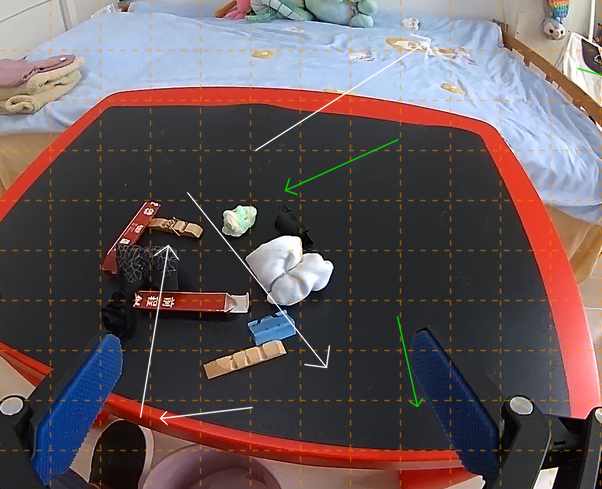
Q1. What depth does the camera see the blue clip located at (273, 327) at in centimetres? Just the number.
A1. 24.8

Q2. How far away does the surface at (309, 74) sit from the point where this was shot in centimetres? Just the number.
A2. 76.6

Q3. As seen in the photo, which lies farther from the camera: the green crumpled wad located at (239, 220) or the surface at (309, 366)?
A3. green crumpled wad located at (239, 220)

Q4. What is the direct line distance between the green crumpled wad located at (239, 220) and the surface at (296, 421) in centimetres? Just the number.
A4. 18.4

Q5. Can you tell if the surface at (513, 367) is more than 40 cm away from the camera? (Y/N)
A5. N.

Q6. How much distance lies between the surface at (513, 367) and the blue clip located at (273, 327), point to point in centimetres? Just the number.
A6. 20.2

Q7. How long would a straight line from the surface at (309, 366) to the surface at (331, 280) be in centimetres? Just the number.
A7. 8.0

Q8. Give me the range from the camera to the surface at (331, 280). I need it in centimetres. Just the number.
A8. 29.4

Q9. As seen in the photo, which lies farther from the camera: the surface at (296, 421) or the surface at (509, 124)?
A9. surface at (509, 124)

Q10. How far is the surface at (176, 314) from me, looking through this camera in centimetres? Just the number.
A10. 26.4

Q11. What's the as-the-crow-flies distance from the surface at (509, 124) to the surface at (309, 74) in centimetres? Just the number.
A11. 48.0

